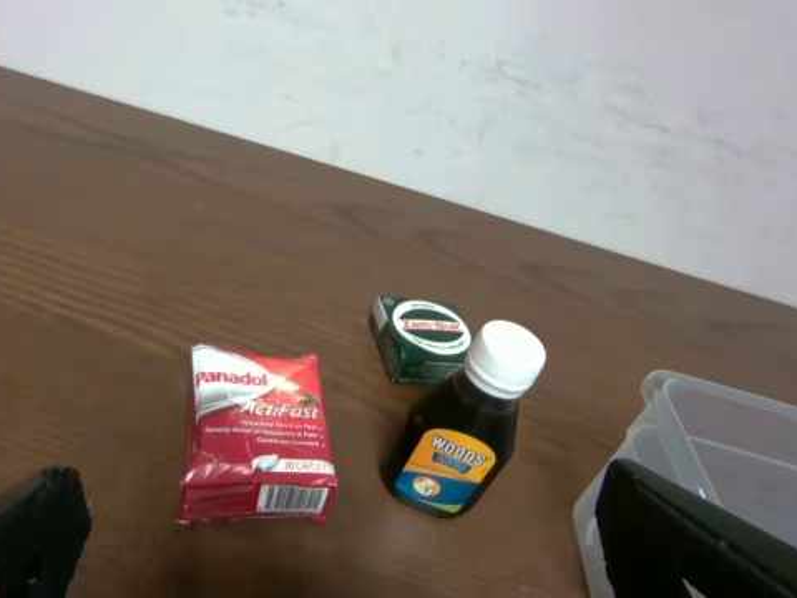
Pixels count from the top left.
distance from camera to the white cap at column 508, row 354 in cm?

It's about 22.3 cm away.

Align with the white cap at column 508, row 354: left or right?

Pretty sure it's right.

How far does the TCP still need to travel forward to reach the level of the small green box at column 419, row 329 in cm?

Estimated 24.5 cm.

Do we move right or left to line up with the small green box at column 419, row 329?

Right for the small green box at column 419, row 329.

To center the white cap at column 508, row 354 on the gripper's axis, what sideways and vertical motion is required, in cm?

Aligning the claw with the white cap at column 508, row 354 in the gripper's frame takes 7.5 cm to the right and 4.6 cm down.

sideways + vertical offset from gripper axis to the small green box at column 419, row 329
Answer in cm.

Move 6.0 cm to the right and 10.4 cm down.

